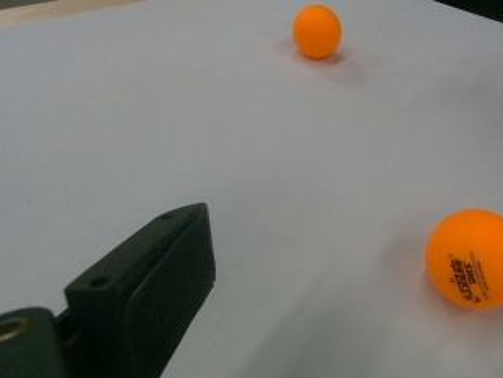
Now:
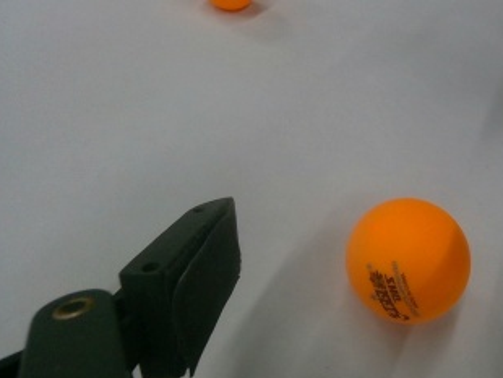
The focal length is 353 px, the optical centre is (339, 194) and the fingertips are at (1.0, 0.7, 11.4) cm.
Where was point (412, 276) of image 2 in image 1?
[485, 265]
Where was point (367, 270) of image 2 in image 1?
[448, 258]
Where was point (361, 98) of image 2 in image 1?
[426, 134]
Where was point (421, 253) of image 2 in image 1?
[492, 248]
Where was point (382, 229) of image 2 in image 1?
[461, 228]
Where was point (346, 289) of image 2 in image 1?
[422, 280]
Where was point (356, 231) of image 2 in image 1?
[436, 231]
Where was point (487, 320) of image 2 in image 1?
out of view
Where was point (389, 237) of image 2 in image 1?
[467, 234]
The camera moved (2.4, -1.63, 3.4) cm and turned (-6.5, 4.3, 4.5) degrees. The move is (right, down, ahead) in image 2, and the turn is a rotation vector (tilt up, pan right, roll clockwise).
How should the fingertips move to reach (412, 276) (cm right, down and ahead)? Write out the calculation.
In image 1: (485, 265)
Lens distortion: small
Without the rotation = (485, 265) rotated by (6.5, -4.3, -4.5) degrees = (456, 213)
Disparity in y = 213 - 276 = -63 px
Pixels from centre = 213 - 194 = 19 px
Depth = (focal length * move down - pixels from centre * move ahead) / disparity = (353 * (-1.63) - 19 * 3.4) / (-63) = (-575.39 - 64.6) / (-63) = -639.99 / (-63) = 10.2 cm
Right of the camera = (x - centre x) * depth / focal length = (412 - 339) * 10.2 / 353 = 2.1 cm
Down from the camera = (y - centre y) * depth / focal length = (276 - 194) * 10.2 / 353 = 2.4 cm
Offset = (right, down, depth) - fingertips = (2.1, 2.4, 10.2) - (1.0, 0.7, 11.4) = (1.1, 1.7, -1.2) cm
Is that point where the fingertips would close? maybe
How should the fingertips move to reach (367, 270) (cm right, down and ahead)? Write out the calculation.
In image 1: (448, 258)
Lens distortion: small
Without the rotation = (448, 258) rotated by (6.5, -4.3, -4.5) degrees = (421, 209)
Disparity in y = 209 - 270 = -61 px
Pixels from centre = 209 - 194 = 15 px
Depth = (focal length * move down - pixels from centre * move ahead) / disparity = (353 * (-1.63) - 15 * 3.4) / (-61) = (-575.39 - 51) / (-61) = -626.39 / (-61) = 10.3 cm
Right of the camera = (x - centre x) * depth / focal length = (367 - 339) * 10.3 / 353 = 0.8 cm
Down from the camera = (y - centre y) * depth / focal length = (270 - 194) * 10.3 / 353 = 2.2 cm
Offset = (right, down, depth) - fingertips = (0.8, 2.2, 10.3) - (1.0, 0.7, 11.4) = (-0.2, 1.5, -1.1) cm
Is that point where the fingertips would close? maybe
